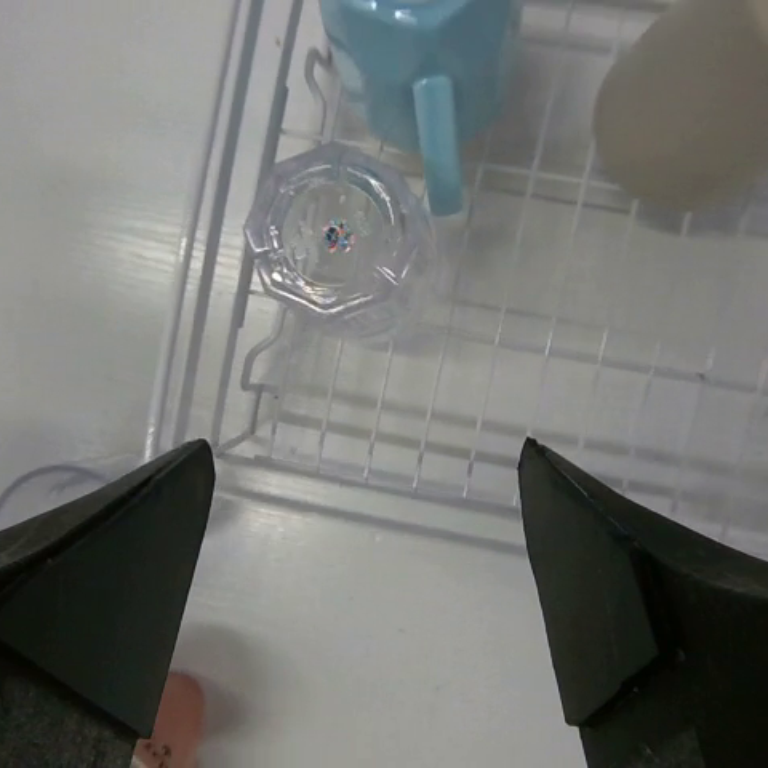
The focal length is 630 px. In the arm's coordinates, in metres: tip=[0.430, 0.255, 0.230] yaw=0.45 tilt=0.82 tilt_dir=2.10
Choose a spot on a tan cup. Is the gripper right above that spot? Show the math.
Tan cup: pixel (717, 96)
Going straight down, the gripper lands at: (413, 392)
Gap right in the picture ≈ 0.111 m
Gap up in the picture ≈ 0.112 m
Picture right, in the arm's axes = (cos(yaw), sin(yaw)) = (cos(0.45), sin(0.45)) = (0.900, 0.435)
Picture up, in the arm's axes = (-sin(yaw), cos(yaw)) = (-0.435, 0.900)
Move = gap right × picture right + gap up × picture up = 0.111 × (0.900, 0.435) + 0.112 × (-0.435, 0.900) = (0.051, 0.149) m
New position = tip + move = (0.430, 0.255) + (0.051, 0.149) = (0.481, 0.404) m
Distance to move = √(0.051² + 0.149²) = 0.157 m
Lined up (within 0.02 m)? 0.157 ≥ 0.02, so no
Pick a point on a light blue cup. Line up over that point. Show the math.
Light blue cup: pixel (421, 55)
Going straight down, the gripper lands at: (413, 392)
Gap right in the picture ≈ 0.010 m
Gap up in the picture ≈ 0.121 m
Picture right, in the arm's axes = (cos(yaw), sin(yaw)) = (cos(0.45), sin(0.45)) = (0.900, 0.435)
Picture up, in the arm's axes = (-sin(yaw), cos(yaw)) = (-0.435, 0.900)
Move = gap right × picture right + gap up × picture up = 0.010 × (0.900, 0.435) + 0.121 × (-0.435, 0.900) = (-0.044, 0.113) m
New position = tip + move = (0.430, 0.255) + (-0.044, 0.113) = (0.386, 0.368) m
Distance to move = √((-0.044)² + 0.113²) = 0.121 m
Lined up before moving (within 0.02 m)? 0.121 ≥ 0.02, so no
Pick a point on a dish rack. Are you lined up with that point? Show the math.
Dish rack: pixel (613, 402)
Going straight down, the gripper lands at: (413, 392)
Gap right in the picture ≈ 0.112 m
Gap up in the picture ≈ -0.004 m
Picture right, in the arm's axes = (cos(yaw), sin(yaw)) = (cos(0.45), sin(0.45)) = (0.900, 0.435)
Picture up, in the arm's axes = (-sin(yaw), cos(yaw)) = (-0.435, 0.900)
Move = gap right × picture right + gap up × picture up = 0.112 × (0.900, 0.435) + (-0.004) × (-0.435, 0.900) = (0.103, 0.045) m
New position = tip + move = (0.430, 0.255) + (0.103, 0.045) = (0.533, 0.300) m
Distance to move = √(0.103² + 0.045²) = 0.112 m
Lined up (within 0.02 m)? 0.112 ≥ 0.02, so no
